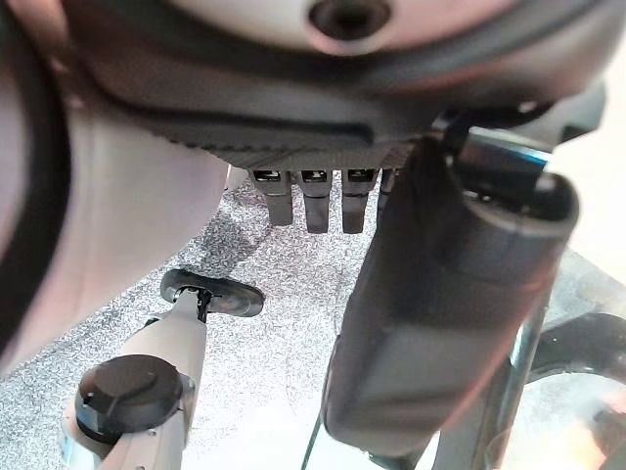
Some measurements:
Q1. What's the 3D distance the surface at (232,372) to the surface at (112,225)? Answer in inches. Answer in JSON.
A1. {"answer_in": 26.5}

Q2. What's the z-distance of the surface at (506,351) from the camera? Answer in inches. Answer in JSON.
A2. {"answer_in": 2.5}

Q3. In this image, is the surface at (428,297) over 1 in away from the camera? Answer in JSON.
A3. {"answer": true}

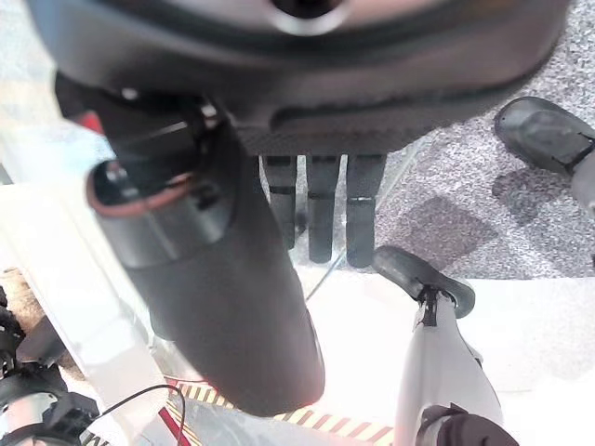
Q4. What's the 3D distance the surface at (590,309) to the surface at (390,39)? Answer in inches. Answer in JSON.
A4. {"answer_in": 26.7}

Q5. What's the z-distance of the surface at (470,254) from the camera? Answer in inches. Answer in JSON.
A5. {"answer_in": 20.6}

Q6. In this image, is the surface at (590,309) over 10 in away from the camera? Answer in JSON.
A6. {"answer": true}

